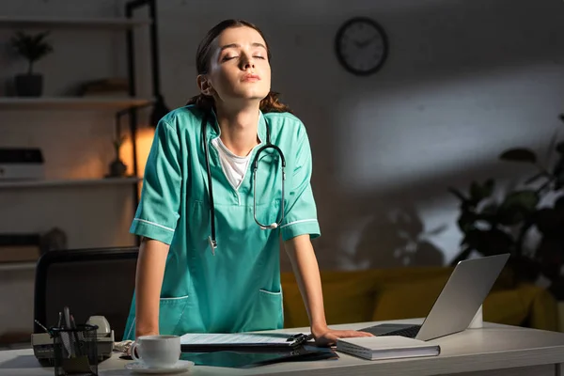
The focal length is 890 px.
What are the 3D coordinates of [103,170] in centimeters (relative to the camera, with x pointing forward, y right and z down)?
(436, -87, -9)

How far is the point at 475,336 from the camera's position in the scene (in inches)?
71.1

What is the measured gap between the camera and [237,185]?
1.83m

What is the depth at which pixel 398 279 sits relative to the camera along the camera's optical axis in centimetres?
428

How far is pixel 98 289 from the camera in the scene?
7.62 ft

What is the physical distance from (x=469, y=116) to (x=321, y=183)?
99cm

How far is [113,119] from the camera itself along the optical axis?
14.3 ft

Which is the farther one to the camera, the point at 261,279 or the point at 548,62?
the point at 548,62

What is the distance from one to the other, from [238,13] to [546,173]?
1.83m

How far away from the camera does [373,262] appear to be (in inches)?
191

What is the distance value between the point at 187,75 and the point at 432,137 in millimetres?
1431

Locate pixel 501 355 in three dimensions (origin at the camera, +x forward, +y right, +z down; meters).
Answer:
(1.57, 0.39, 0.30)

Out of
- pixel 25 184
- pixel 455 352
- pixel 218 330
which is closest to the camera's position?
pixel 455 352

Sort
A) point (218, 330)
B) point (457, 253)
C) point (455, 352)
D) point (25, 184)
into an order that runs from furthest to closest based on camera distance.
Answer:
point (457, 253)
point (25, 184)
point (218, 330)
point (455, 352)

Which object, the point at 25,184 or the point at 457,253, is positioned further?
the point at 457,253

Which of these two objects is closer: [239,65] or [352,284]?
[239,65]

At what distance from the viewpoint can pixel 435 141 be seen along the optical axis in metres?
4.97

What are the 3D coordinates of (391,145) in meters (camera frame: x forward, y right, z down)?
(4.86, 0.60, -0.23)

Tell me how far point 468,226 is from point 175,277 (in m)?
3.01

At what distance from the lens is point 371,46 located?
4.81 meters

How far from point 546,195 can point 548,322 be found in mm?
1645

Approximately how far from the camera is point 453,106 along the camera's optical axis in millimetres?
5020

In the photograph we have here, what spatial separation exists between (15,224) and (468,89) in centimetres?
259
